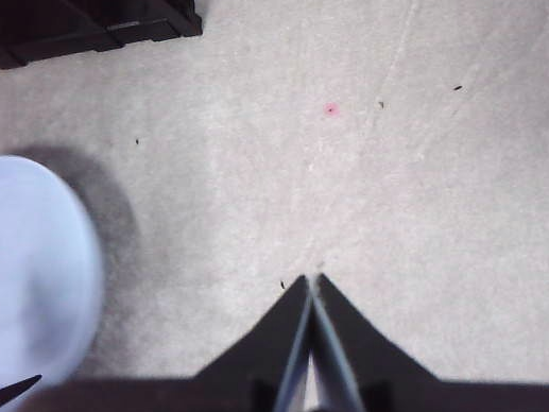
Along the tool axis, the plate at 19,269 sits beyond the tool tip by 237 mm.
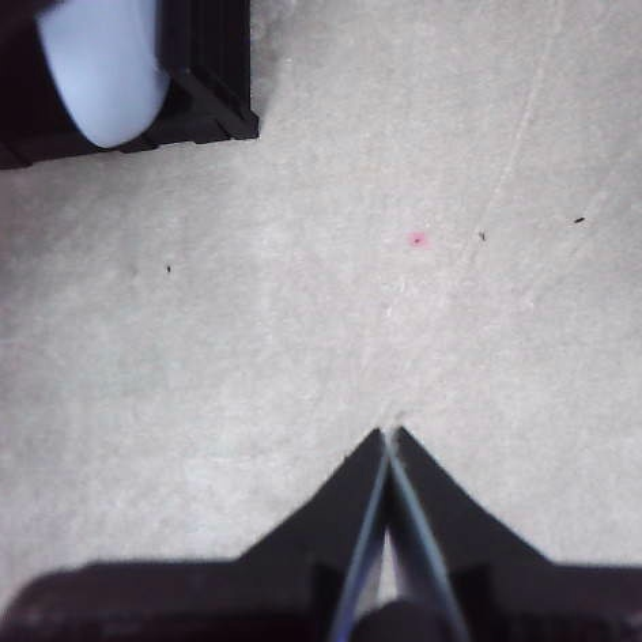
Along the tool axis, the blue plate at 102,70 sits beyond the tool tip by 173 mm.
